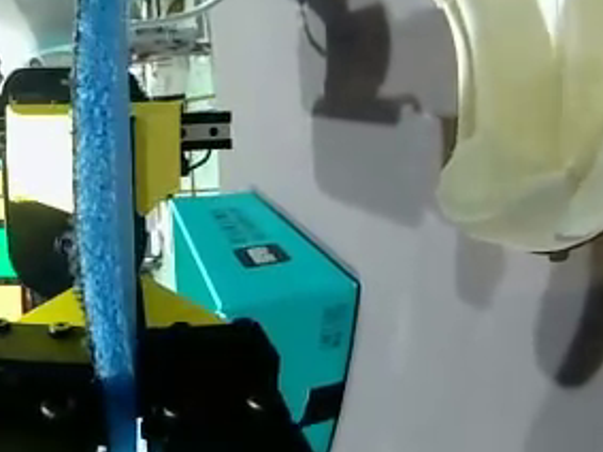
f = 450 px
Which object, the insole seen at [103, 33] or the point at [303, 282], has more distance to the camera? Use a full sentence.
Ranking the insole seen at [103, 33] and the point at [303, 282] by depth, the farther comes out as the point at [303, 282].
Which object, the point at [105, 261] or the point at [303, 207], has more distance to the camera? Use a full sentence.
Ranking the point at [105, 261] and the point at [303, 207] by depth, the farther comes out as the point at [303, 207].
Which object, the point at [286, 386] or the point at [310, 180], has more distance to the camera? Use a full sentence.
Ranking the point at [286, 386] and the point at [310, 180] by depth, the farther comes out as the point at [310, 180].
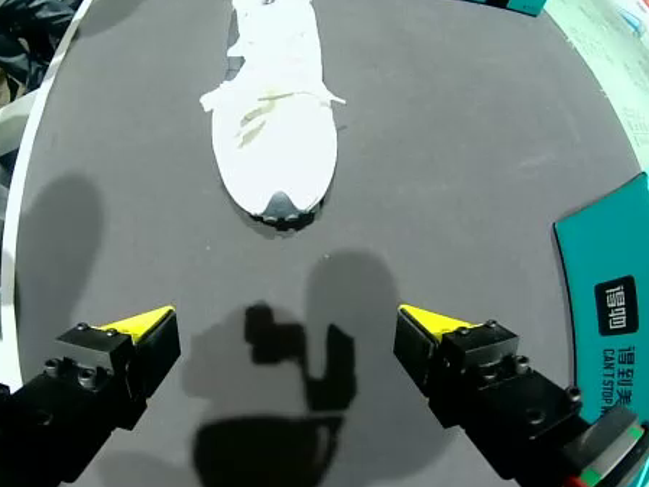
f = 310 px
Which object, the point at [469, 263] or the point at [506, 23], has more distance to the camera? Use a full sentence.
Ranking the point at [469, 263] and the point at [506, 23] by depth, the farther comes out as the point at [506, 23].
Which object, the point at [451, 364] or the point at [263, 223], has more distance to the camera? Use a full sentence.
Ranking the point at [451, 364] and the point at [263, 223] by depth, the farther comes out as the point at [263, 223].
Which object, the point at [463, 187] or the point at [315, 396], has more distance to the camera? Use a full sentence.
Ranking the point at [463, 187] and the point at [315, 396] by depth, the farther comes out as the point at [463, 187].
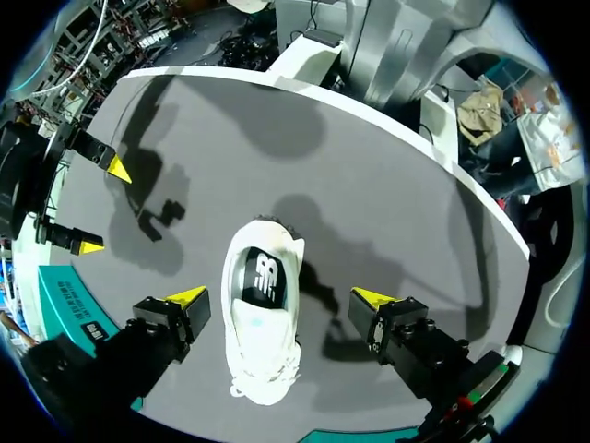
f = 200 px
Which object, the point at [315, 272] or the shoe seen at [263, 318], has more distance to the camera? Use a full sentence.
Ranking the point at [315, 272] and the shoe seen at [263, 318] by depth, the farther comes out as the point at [315, 272].
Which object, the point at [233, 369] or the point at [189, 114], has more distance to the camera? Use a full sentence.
Ranking the point at [233, 369] and the point at [189, 114] by depth, the farther comes out as the point at [189, 114].
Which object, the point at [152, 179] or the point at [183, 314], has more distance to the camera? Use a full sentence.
Ranking the point at [152, 179] and the point at [183, 314] by depth, the farther comes out as the point at [152, 179].
